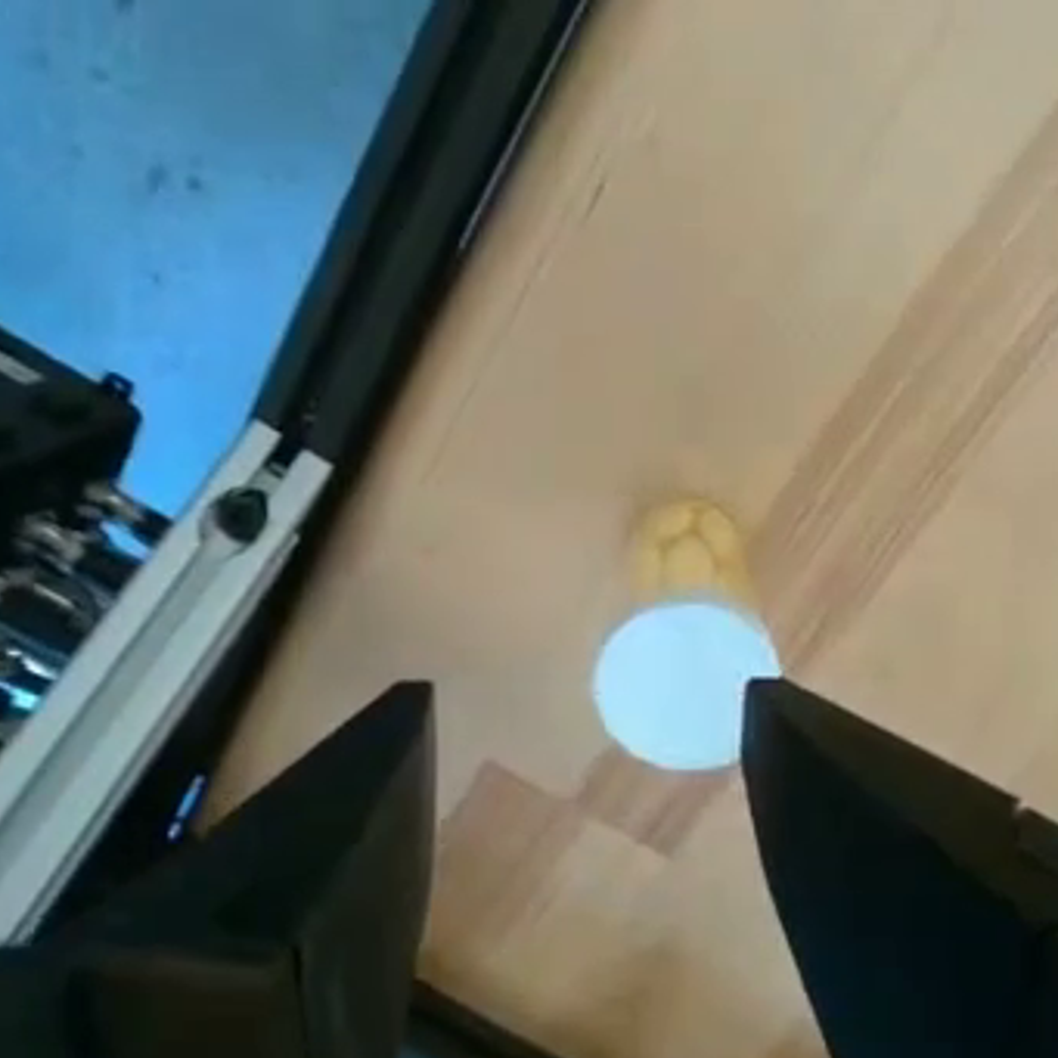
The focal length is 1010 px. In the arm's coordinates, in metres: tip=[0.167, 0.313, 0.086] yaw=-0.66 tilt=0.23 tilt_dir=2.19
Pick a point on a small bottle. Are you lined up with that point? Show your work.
Small bottle: at (684, 671)
Where the gripper would land: (633, 624)
Error right in the picture ~ 0.007 m
Error up in the picture ~ -0.006 m
Picture right, in the arm's axes = (cos(yaw), sin(yaw)) = (cos(-0.66), sin(-0.66)) = (0.790, -0.613)
Picture up, in the arm's axes = (-sin(yaw), cos(yaw)) = (0.613, 0.790)
Move = error right * picture right + error up * picture up = 0.007 * (0.790, -0.613) + (-0.006) * (0.613, 0.790) = (0.002, -0.009) m
Target = tip + move = (0.167, 0.313) + (0.002, -0.009) = (0.169, 0.304) m
Length of the move = sqrt(0.002**2 + (-0.009)**2) = 0.009 m
Lined up (within 0.02 m)? 0.009 < 0.02, so yes
